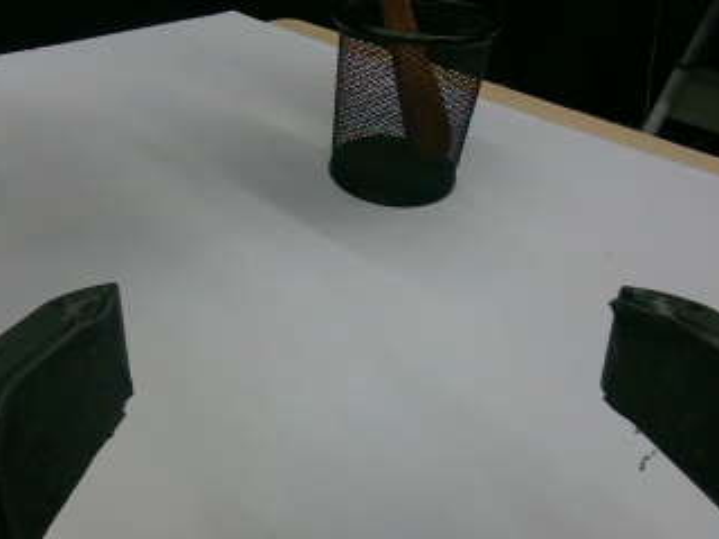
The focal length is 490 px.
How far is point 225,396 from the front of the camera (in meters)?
0.186

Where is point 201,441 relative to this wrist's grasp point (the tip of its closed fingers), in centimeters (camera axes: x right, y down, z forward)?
(-5.7, 5.5, 5.8)

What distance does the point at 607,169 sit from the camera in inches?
14.06

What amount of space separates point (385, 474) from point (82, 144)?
0.290 m

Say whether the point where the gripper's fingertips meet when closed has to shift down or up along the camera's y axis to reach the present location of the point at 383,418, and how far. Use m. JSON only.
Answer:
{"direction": "down", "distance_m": 0.050}

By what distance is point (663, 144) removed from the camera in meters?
0.427

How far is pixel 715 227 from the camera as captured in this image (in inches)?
12.26

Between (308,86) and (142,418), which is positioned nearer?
(142,418)

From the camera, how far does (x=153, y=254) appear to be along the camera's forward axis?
241 millimetres

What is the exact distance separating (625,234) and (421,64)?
6.22 inches

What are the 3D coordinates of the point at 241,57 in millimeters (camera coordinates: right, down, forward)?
(-115, -206, 464)

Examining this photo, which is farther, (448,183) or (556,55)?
(556,55)

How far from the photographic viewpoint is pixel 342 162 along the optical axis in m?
0.298

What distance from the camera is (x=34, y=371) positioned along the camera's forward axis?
0.058 metres

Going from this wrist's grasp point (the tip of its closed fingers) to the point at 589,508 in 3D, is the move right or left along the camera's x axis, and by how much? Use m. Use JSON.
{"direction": "right", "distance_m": 0.078}

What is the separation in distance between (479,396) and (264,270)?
4.56 inches

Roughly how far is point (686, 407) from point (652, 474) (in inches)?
5.25

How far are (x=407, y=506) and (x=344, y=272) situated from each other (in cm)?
11.6

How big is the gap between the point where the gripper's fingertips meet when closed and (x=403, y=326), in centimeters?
11.4

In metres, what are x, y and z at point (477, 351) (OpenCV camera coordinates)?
(0.051, 0.036, 0.218)

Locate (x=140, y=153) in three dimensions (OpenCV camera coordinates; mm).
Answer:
(-146, -77, 314)

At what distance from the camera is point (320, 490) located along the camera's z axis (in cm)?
16.4

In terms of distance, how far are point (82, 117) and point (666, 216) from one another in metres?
0.402

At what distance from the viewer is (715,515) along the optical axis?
17.5cm

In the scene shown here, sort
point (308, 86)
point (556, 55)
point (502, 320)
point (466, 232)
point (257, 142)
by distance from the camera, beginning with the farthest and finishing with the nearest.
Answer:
point (556, 55)
point (308, 86)
point (257, 142)
point (466, 232)
point (502, 320)

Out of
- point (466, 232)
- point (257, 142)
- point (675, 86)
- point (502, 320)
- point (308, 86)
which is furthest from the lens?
point (675, 86)
